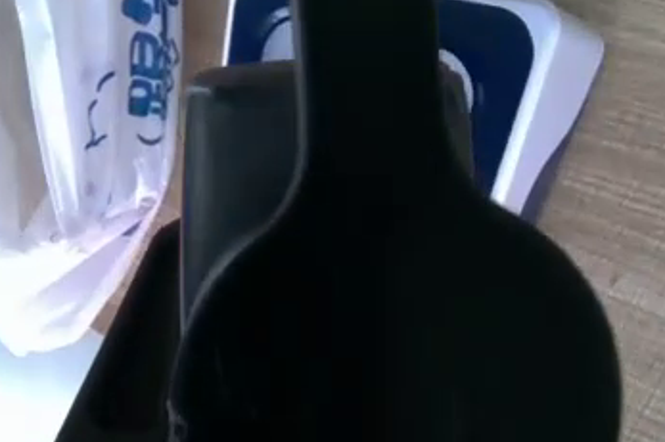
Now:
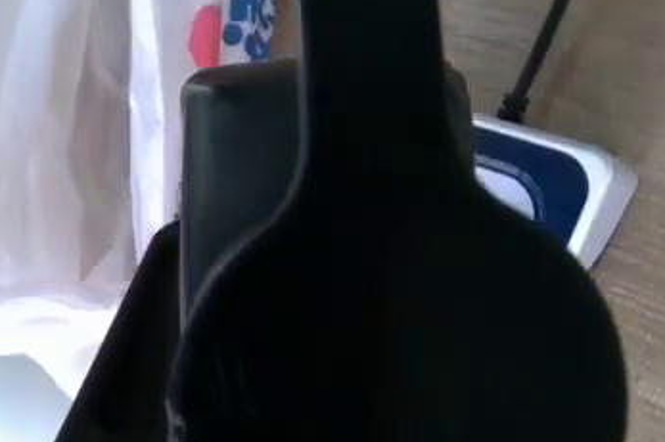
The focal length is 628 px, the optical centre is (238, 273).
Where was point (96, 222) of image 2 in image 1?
[32, 165]
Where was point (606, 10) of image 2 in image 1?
out of view
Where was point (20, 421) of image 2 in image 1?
[29, 381]
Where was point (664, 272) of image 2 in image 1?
[640, 153]
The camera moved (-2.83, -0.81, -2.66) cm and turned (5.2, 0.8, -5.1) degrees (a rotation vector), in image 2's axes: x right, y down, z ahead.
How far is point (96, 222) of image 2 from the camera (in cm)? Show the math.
Match in image 1: (32, 165)
Lens distortion: small
With the camera's turn undone = (32, 165) rotated by (-5.2, -0.8, 5.1) degrees = (33, 204)
Disparity in x = 33 - 96 = -63 px
Pixels from centre = 33 - 238 = -205 px
Depth = (focal length · move right - pixels from centre · move ahead) / disparity = (628 · (-2.83) - (-205) · (-2.66)) / (-63) = (-1777.24 - 545.3) / (-63) = -2322.54 / (-63) = 36.9 cm
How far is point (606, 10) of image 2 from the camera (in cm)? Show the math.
Match in image 1: out of view, so can't triangulate
Depth ≈ 22.3 cm
